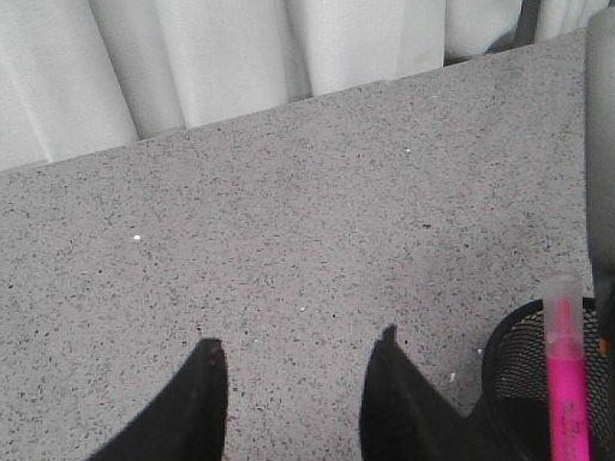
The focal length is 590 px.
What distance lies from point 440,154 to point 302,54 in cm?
14.1

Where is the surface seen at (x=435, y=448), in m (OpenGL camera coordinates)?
(0.017, -0.030, -0.082)

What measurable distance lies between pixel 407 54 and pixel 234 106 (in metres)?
0.156

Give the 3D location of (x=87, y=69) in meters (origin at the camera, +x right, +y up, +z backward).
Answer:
(-0.152, 0.111, -0.404)

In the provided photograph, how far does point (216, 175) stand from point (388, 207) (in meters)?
0.131

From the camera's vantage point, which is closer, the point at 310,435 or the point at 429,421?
the point at 429,421

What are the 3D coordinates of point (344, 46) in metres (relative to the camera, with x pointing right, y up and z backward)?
(0.030, 0.150, -0.480)

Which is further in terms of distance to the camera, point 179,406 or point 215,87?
point 215,87

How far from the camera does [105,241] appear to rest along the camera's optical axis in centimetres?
40.4

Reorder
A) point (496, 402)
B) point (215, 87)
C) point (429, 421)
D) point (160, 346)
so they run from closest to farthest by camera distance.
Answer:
point (429, 421) → point (496, 402) → point (160, 346) → point (215, 87)

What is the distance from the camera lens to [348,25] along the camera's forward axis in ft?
1.532

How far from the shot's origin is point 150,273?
388 mm

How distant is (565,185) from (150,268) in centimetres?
30.2

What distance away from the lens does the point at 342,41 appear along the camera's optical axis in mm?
477

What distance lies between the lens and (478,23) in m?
0.564

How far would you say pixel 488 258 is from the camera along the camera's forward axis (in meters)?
0.398

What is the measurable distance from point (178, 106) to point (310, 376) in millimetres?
251

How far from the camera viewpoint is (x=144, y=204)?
1.398 ft

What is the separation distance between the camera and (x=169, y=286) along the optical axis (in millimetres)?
381

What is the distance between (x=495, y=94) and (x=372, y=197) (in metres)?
0.164

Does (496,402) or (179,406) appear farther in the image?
(496,402)

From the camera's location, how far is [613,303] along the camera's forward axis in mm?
187

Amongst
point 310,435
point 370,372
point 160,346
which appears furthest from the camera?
point 160,346
